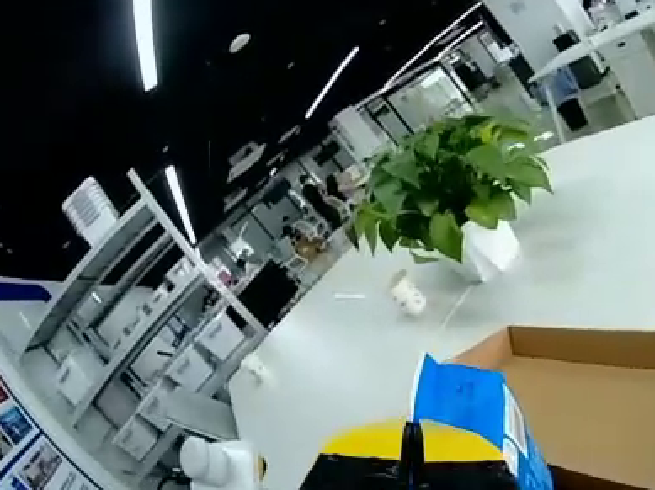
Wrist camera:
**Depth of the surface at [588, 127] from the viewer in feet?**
Roughly 9.4 feet

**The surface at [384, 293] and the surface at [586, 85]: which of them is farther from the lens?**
The surface at [586, 85]

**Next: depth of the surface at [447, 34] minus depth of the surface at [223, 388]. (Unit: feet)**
Roughly 9.7 feet

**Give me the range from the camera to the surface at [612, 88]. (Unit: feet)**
Roughly 9.0 feet

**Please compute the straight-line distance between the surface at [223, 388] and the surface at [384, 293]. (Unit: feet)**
Roughly 5.2 feet

